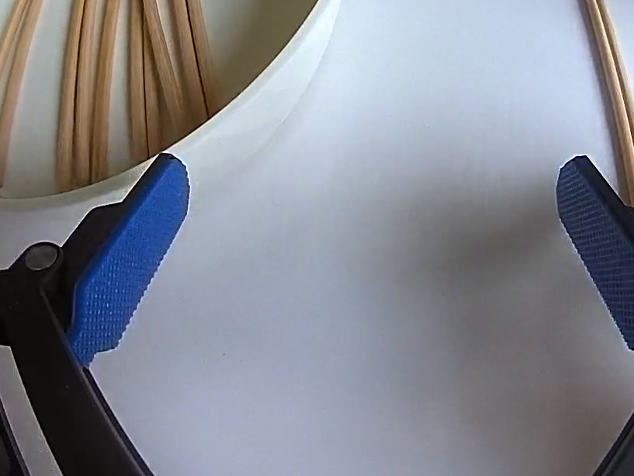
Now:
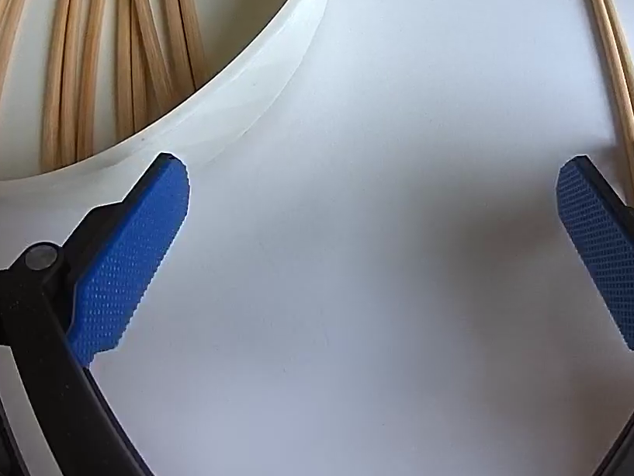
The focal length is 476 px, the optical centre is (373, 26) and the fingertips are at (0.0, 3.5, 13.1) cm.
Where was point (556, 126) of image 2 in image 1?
[555, 147]
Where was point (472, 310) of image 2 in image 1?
[470, 320]
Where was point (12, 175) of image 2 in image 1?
[28, 193]
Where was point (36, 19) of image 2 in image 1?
[48, 35]
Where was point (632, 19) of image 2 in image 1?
[632, 43]
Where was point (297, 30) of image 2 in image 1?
[307, 56]
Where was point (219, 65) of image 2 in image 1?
[232, 91]
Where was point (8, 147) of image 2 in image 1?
[23, 163]
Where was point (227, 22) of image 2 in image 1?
[238, 47]
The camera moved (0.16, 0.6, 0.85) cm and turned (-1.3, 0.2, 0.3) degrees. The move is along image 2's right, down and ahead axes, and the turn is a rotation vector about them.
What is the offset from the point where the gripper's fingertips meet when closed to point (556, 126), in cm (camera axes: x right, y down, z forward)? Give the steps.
In image 1: (555, 147)
Lens distortion: too large to triangulate
Estimated depth: about 21.5 cm
Right of the camera: about 8.8 cm
Down from the camera: about 4.9 cm
Offset = (right, down, depth) - fingertips = (8.8, 4.9, 21.5) - (0.0, 3.5, 13.1) = (8.8, 1.4, 8.4) cm
Would closing now pinch that exact spot? no
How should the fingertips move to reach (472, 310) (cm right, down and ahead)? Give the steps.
In image 1: (470, 320)
Lens distortion: too large to triangulate
Estimated depth: about 16.8 cm
Right of the camera: about 4.1 cm
Down from the camera: about 11.7 cm
Offset = (right, down, depth) - fingertips = (4.1, 11.7, 16.8) - (0.0, 3.5, 13.1) = (4.1, 8.2, 3.7) cm
Would closing now pinch that exact spot? no
